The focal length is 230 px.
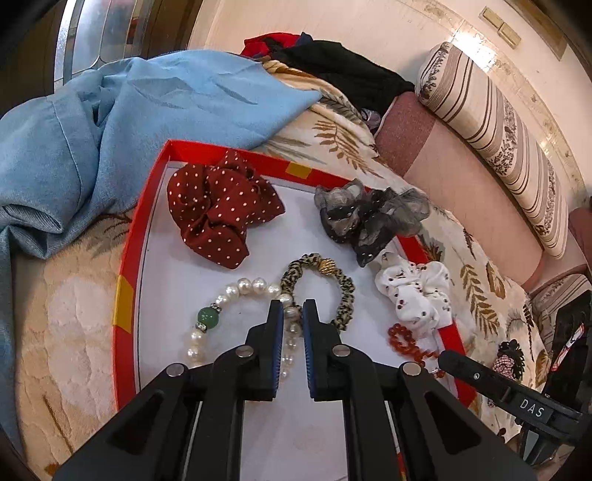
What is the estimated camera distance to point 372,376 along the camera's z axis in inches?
2.50

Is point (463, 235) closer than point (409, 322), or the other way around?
point (409, 322)

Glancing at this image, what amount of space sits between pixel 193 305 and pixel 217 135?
0.608 ft

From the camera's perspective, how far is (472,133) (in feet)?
1.142

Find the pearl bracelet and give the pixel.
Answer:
(236, 292)

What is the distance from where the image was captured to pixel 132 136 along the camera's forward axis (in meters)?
0.143

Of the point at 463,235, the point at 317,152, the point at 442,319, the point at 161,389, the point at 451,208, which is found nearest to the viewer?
the point at 161,389

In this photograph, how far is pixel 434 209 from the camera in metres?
0.424

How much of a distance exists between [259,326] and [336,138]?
0.376 meters

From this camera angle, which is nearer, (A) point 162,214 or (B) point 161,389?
(B) point 161,389

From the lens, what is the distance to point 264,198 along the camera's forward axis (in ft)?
0.542

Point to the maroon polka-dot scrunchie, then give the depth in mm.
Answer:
(218, 215), 122 mm

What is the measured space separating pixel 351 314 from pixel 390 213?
0.268 feet

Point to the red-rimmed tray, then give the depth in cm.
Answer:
(127, 259), 9.3 cm

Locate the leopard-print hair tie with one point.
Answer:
(332, 281)

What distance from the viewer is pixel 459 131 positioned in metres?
0.379

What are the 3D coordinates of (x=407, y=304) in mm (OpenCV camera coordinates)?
(86, 44, 155)

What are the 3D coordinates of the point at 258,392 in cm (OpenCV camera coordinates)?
(-1.2, 4.8, 6.4)

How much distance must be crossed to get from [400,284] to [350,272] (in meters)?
0.044

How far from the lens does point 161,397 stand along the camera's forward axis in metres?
0.052

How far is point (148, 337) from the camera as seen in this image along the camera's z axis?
0.095m
